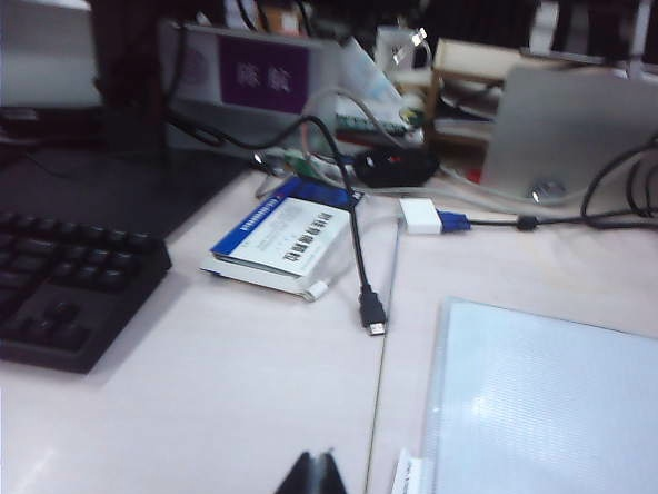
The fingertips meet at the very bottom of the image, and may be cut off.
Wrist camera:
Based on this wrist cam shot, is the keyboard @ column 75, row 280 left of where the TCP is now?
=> Yep
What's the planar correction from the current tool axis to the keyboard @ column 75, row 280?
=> Move the gripper 8.4 inches to the left and 4.5 inches down.
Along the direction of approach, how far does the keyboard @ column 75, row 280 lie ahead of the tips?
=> 10.4 inches from the fingertips.
